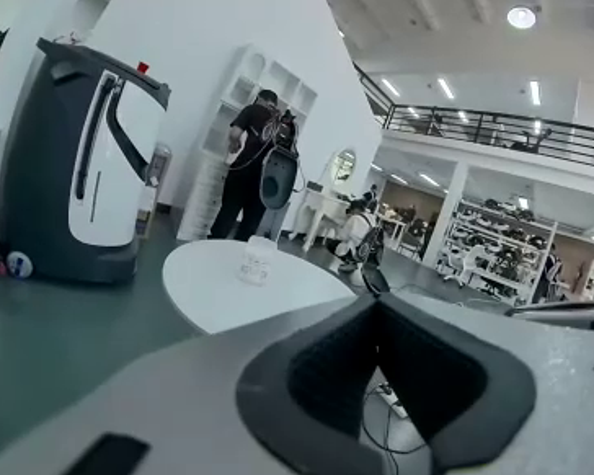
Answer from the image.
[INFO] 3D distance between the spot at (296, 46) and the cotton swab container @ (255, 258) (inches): 115.3
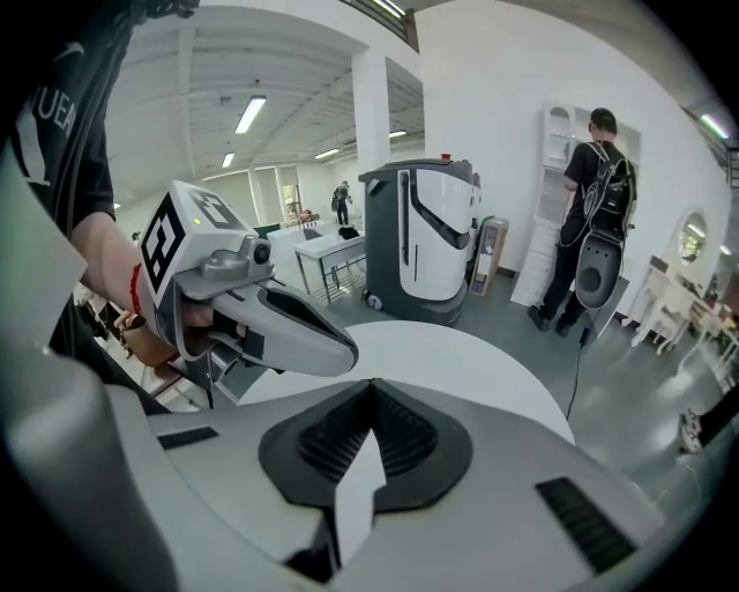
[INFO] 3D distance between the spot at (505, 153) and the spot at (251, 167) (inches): 271.3
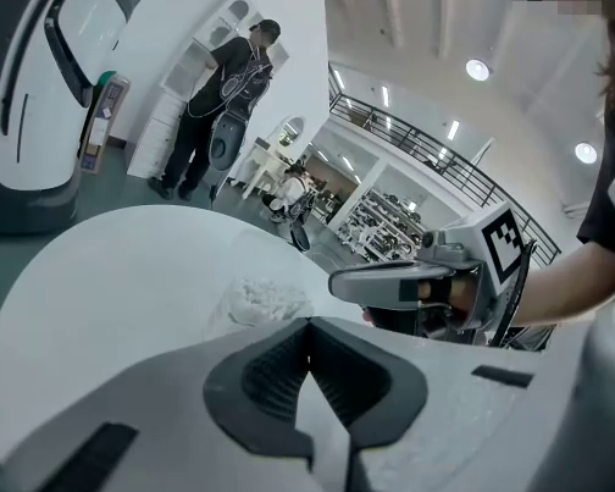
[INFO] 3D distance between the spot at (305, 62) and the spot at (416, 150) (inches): 150.2
